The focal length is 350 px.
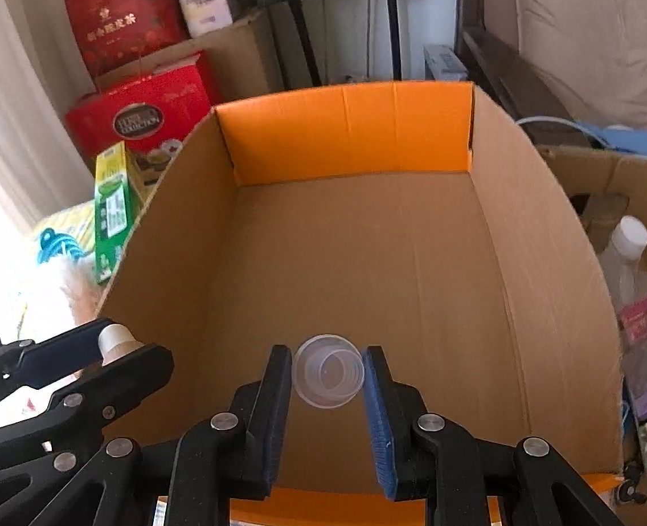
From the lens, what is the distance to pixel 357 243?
0.28m

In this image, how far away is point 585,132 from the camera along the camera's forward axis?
1.255 feet

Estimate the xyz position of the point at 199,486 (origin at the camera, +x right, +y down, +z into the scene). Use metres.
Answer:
(-0.025, 0.045, 0.057)

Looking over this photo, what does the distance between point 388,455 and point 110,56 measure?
0.81 meters

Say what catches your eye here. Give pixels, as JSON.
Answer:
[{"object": "clear plastic cup", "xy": [329, 378]}]

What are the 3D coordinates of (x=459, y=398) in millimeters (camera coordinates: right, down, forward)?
(85, 85, 196)

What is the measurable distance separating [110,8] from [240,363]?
71.6cm

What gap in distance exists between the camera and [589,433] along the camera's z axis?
11.5cm

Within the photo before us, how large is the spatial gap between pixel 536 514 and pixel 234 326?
0.23m

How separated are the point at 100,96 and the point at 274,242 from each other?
575mm

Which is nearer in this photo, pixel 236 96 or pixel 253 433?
pixel 253 433

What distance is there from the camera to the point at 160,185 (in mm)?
228

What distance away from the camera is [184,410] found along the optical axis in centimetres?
21.5

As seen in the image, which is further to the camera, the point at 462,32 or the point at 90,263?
the point at 462,32

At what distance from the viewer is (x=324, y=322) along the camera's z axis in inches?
9.62

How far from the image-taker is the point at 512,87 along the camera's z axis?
0.48m

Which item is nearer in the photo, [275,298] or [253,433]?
[253,433]

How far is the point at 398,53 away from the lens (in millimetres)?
830
